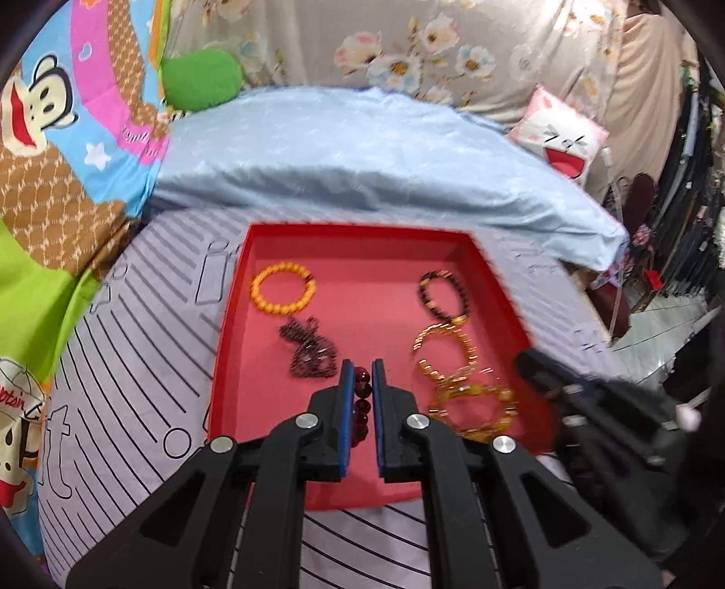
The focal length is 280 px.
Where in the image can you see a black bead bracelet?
[442,295]

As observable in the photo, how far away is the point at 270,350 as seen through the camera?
22.0cm

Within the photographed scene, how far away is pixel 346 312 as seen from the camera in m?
0.257

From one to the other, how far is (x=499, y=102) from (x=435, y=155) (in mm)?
810

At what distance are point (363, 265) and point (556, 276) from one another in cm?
30.9

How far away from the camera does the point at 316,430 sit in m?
0.072

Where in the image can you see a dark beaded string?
[311, 349]

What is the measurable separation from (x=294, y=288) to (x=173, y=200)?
1.031ft

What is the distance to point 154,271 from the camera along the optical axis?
261 millimetres

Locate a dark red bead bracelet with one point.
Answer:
(363, 399)

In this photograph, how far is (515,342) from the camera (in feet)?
0.722

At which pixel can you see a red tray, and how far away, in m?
[499,290], 0.246 m

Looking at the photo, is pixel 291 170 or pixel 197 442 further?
pixel 291 170

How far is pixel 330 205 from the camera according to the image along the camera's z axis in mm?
438

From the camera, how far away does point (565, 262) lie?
1.700 feet

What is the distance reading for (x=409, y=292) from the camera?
0.936 ft

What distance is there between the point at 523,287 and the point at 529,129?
0.939 metres

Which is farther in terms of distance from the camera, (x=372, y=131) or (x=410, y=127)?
(x=410, y=127)

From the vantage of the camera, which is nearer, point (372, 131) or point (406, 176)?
point (406, 176)

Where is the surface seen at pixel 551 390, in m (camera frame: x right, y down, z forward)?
(0.106, 0.054, 0.123)

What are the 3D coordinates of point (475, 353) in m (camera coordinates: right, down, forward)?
(0.106, 0.055, 0.242)

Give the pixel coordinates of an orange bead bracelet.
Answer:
(283, 290)
